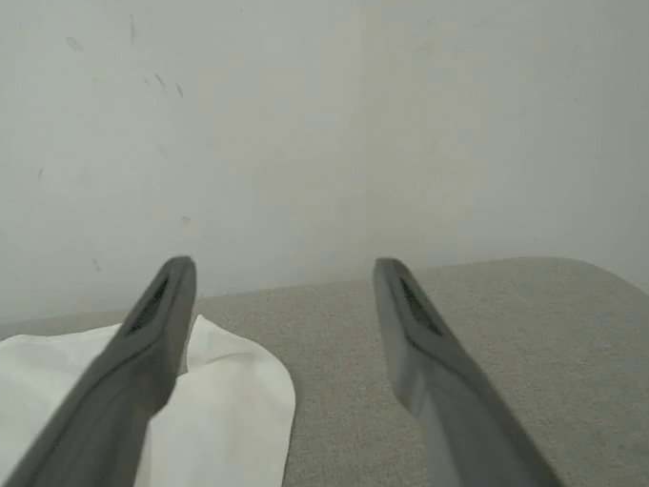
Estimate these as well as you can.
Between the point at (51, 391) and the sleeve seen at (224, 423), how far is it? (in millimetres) 145 millimetres
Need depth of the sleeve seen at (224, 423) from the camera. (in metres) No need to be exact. 0.30 metres
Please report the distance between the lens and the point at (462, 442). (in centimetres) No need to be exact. 7 centimetres
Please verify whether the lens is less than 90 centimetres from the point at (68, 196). yes
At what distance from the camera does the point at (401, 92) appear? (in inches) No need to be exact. 20 inches
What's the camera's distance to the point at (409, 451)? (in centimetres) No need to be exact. 29 centimetres
